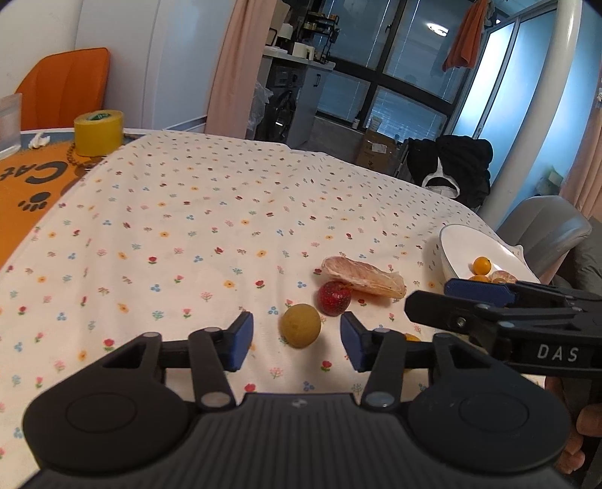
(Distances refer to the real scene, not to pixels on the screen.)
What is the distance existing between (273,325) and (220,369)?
114 millimetres

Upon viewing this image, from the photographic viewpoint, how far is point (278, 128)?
1786 mm

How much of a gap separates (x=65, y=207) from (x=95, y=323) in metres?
0.145

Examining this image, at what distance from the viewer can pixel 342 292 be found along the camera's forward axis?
20.3 centimetres

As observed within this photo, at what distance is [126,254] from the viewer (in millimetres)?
187

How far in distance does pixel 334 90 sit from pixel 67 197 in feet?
9.191

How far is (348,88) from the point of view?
2404 millimetres

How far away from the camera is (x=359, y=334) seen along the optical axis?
0.370ft

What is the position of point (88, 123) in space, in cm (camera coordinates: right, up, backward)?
(-28.7, 17.6, -27.4)

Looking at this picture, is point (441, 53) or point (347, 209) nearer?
point (347, 209)

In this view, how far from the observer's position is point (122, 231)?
19.9 cm

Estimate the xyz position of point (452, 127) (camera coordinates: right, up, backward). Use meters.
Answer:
(1.409, 1.135, -2.103)

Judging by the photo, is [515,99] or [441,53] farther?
[441,53]

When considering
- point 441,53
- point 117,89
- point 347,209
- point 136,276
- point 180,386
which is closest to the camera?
point 180,386

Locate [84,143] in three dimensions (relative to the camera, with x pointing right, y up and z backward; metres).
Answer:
(-0.297, 0.150, -0.283)

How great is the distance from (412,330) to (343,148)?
8.765 ft

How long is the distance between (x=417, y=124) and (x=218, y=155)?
2643 mm

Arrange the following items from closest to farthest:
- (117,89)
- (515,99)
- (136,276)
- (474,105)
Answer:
1. (136,276)
2. (117,89)
3. (515,99)
4. (474,105)

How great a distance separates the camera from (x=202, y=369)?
0.234ft

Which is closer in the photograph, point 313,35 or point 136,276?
point 136,276

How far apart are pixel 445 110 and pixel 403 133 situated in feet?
1.674

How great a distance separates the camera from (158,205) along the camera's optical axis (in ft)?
0.823

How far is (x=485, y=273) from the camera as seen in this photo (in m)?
0.300
